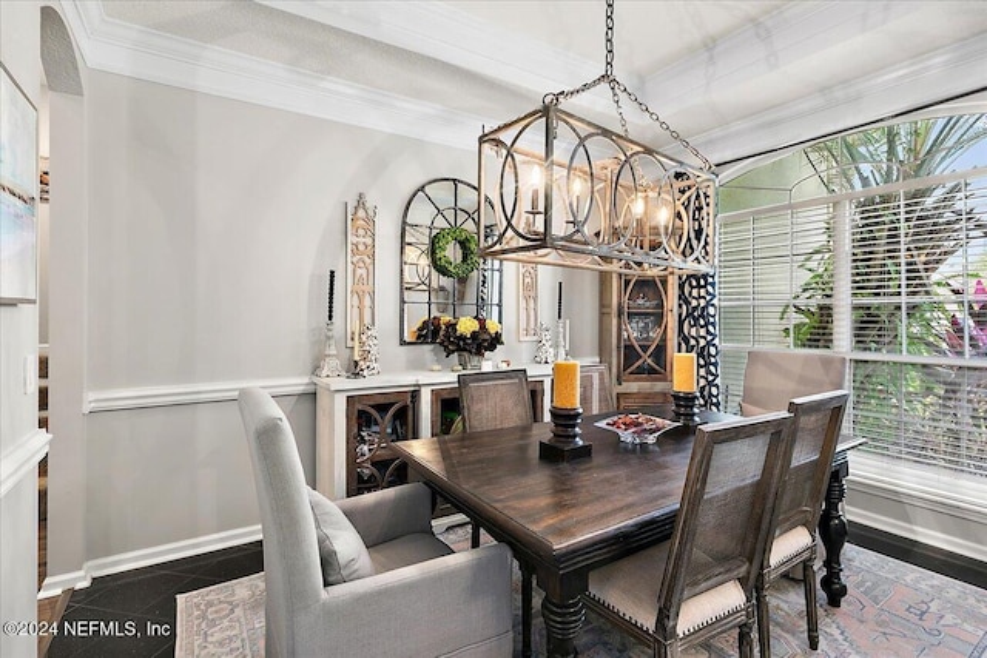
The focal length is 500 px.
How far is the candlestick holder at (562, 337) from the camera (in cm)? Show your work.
Endpoints: (562, 319), (562, 361)
True size: about 34.3 cm
Size in the image = 361 - 319 = 42 px
Depth = focal length * true size / size in the image = 500 * 34.3 / 42 = 408.3 cm
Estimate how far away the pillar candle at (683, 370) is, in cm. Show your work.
Endpoints: (684, 352), (684, 393)
True size: about 21.6 cm
Size in the image = 393 - 352 = 41 px
Depth = focal length * true size / size in the image = 500 * 21.6 / 41 = 263.4 cm
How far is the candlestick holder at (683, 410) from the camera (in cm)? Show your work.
Endpoints: (685, 392), (685, 426)
True size: about 18.2 cm
Size in the image = 426 - 392 = 34 px
Depth = focal length * true size / size in the image = 500 * 18.2 / 34 = 267.6 cm
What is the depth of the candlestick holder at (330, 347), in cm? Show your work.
Endpoints: (333, 322), (320, 377)
True size: about 35.4 cm
Size in the image = sqrt((333 - 320)^2 + (377 - 322)^2) = 57 px
Depth = focal length * true size / size in the image = 500 * 35.4 / 57 = 310.5 cm
